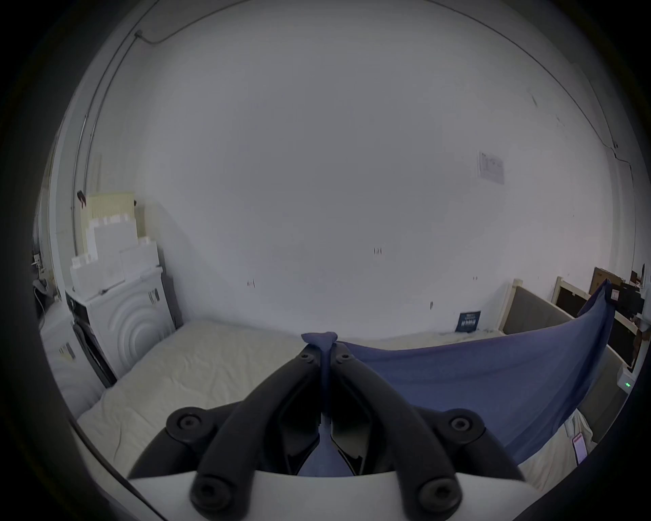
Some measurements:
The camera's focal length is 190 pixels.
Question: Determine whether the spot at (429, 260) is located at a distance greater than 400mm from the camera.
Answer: Yes

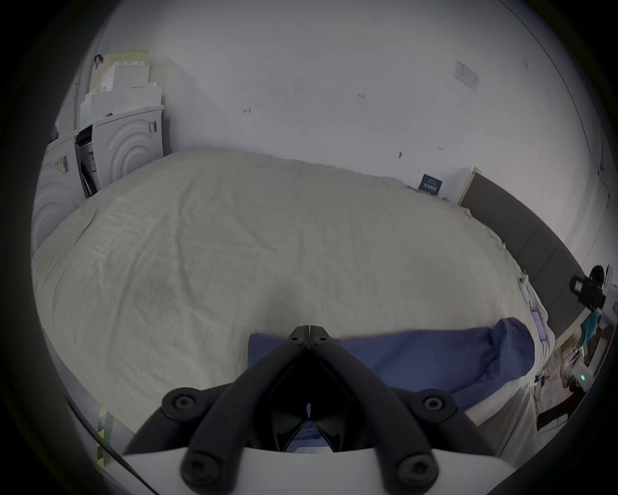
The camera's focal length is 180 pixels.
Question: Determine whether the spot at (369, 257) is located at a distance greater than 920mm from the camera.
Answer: No

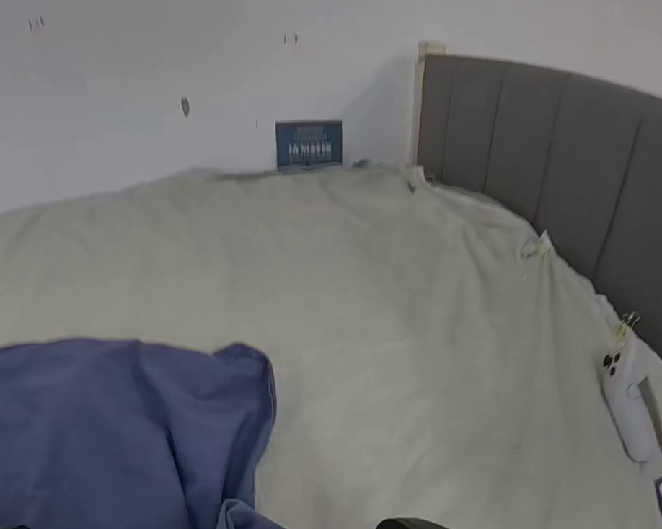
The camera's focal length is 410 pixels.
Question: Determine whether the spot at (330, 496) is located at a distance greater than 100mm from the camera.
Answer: Yes

